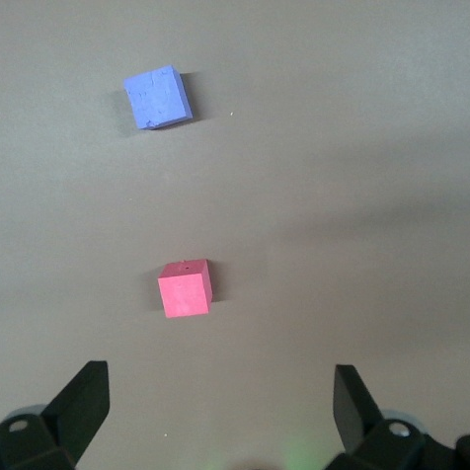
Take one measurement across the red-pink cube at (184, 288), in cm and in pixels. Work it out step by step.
True size ≈ 7.7 cm
Opposite edges: (181, 262), (189, 315)
Size in the image = √((189 - 181)² + (315 - 262)²) = 54 px
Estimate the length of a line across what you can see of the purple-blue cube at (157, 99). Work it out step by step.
True size ≈ 6.4 cm
Opposite edges: (149, 71), (166, 125)
Size in the image = √((166 - 149)² + (125 - 71)²) = 57 px
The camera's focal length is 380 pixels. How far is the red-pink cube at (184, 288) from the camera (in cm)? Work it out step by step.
Depth = focal length × true size / size in the image = 380 × 7.7 / 54 = 54.2 cm
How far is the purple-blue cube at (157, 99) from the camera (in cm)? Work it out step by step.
Depth = focal length × true size / size in the image = 380 × 6.4 / 57 = 42.7 cm
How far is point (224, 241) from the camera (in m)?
0.558
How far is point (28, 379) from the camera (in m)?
0.621
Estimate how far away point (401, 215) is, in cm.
54.7
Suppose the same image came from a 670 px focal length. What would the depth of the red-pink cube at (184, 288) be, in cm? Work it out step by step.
Depth = focal length × true size / size in the image = 670 × 7.7 / 54 = 95.5 cm
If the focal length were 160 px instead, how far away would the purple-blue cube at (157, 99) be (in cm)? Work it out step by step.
Depth = focal length × true size / size in the image = 160 × 6.4 / 57 = 18.0 cm
